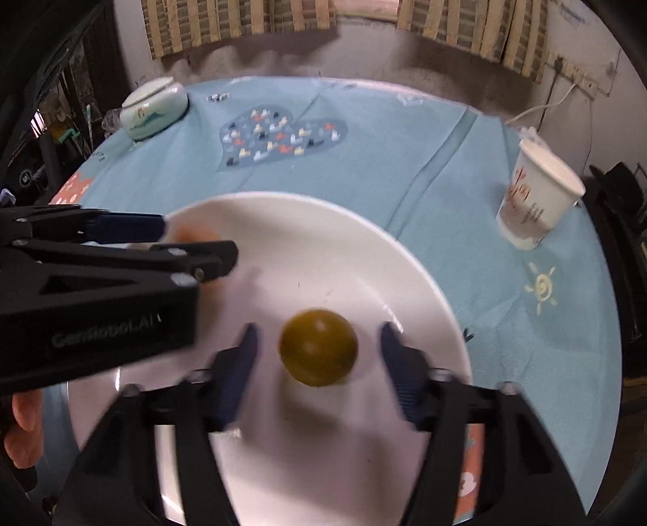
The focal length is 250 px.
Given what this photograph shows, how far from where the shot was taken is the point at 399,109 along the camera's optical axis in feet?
0.95

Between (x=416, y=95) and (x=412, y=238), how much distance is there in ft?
1.00

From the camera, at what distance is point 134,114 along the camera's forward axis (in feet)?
0.88

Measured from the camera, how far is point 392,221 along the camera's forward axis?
0.19 meters

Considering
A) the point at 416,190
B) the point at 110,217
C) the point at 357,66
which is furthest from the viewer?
the point at 357,66

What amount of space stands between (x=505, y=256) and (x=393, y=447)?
17.1cm

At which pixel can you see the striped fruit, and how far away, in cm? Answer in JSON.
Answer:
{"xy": [194, 235], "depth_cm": 16.0}

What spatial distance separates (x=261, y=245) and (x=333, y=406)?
0.372 ft

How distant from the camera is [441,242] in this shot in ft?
0.58

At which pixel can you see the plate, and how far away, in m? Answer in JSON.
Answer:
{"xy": [307, 202], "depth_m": 0.161}

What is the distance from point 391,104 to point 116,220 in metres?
0.36

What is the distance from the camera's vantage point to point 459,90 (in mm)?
600

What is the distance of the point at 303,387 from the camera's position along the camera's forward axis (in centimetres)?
12.7

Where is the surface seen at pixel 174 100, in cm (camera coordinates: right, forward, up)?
(-25.1, 30.3, 28.2)

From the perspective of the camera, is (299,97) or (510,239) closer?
(510,239)

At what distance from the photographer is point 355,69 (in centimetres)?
67.9

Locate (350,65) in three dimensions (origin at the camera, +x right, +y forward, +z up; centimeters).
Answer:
(10.8, 66.7, 70.2)

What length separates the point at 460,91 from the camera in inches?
23.58

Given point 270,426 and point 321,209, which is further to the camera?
point 321,209
